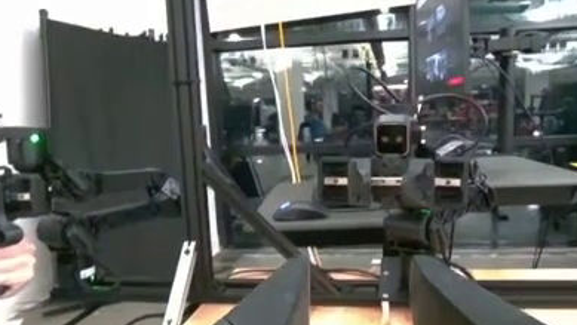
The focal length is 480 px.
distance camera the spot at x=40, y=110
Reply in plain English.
That's 3.17 metres.
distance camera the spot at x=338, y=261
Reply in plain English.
That's 0.91 metres.
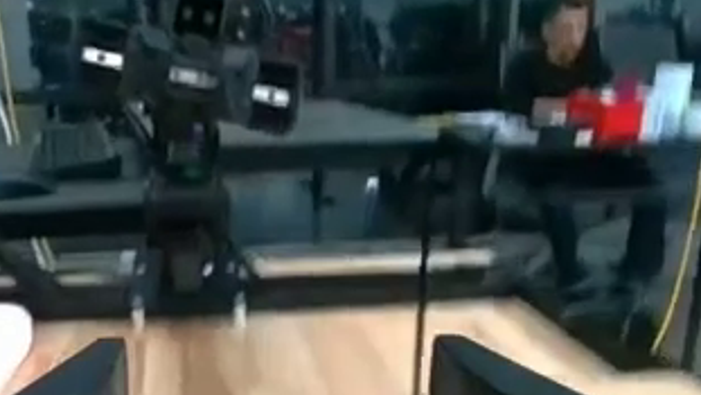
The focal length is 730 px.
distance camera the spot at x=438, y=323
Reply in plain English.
That's 0.74 metres.
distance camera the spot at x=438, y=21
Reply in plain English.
That's 3.87 metres.
